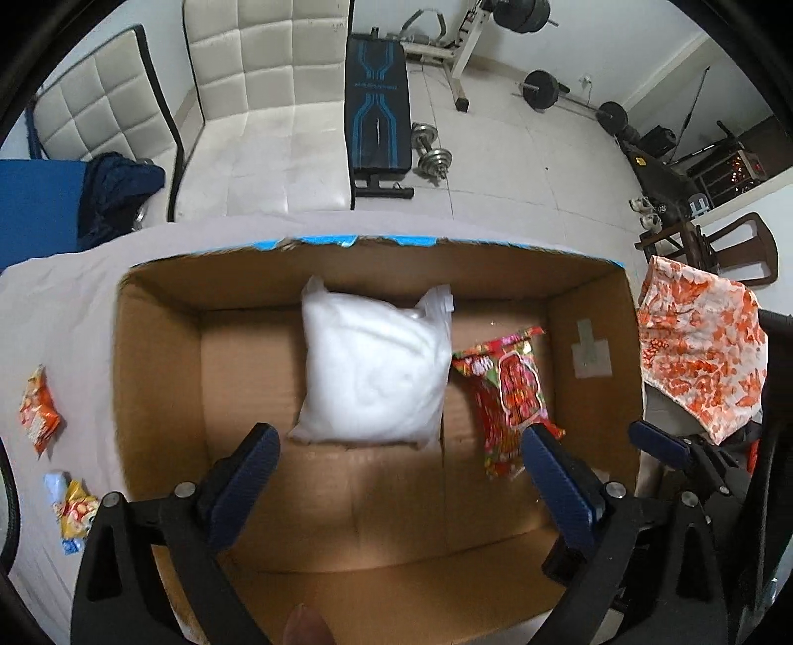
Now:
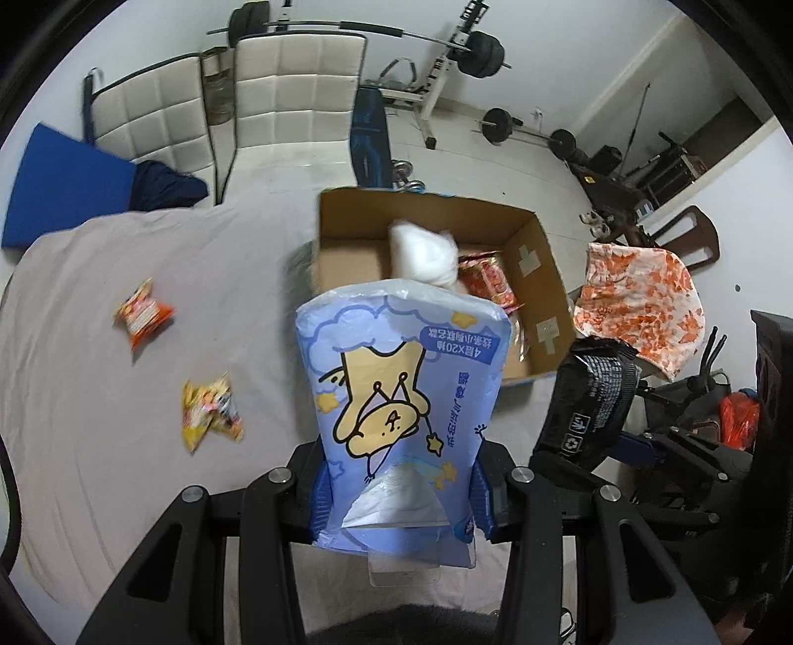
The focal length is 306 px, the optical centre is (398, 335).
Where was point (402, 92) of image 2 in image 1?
[430, 46]
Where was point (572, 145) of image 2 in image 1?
[623, 120]
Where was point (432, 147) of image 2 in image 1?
[464, 109]
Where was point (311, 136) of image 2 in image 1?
[295, 98]
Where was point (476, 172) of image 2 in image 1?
[515, 141]
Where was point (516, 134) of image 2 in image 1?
[561, 101]
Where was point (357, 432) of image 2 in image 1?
out of view
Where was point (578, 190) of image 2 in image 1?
[628, 171]
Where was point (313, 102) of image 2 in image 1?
[291, 57]
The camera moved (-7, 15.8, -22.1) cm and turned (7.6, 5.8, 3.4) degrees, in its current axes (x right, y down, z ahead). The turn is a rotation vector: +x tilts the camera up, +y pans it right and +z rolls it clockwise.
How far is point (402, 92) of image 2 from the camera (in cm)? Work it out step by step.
Match in image 1: (430, 46)
Lens distortion: too large to triangulate
Estimated depth ~ 156.9 cm
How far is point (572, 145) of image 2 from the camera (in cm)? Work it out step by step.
Match in image 1: (623, 120)
Lens distortion: too large to triangulate
Estimated depth ~ 195.7 cm
